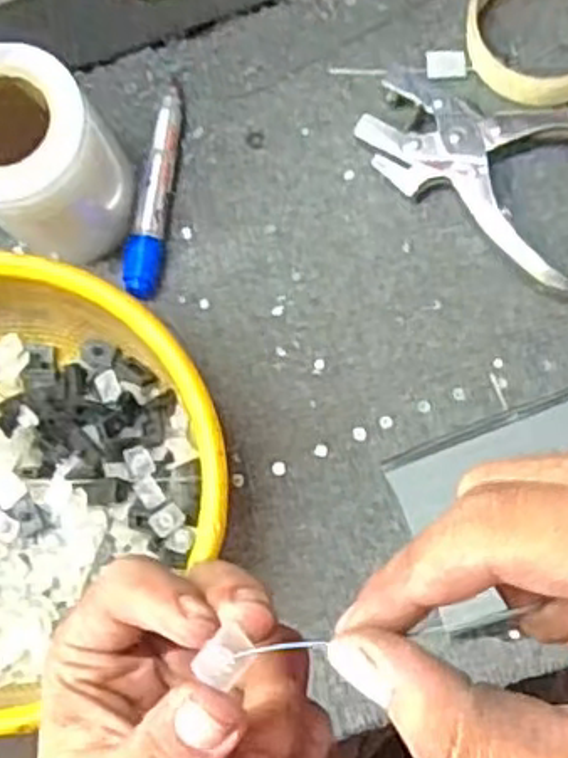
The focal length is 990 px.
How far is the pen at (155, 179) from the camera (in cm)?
56.7
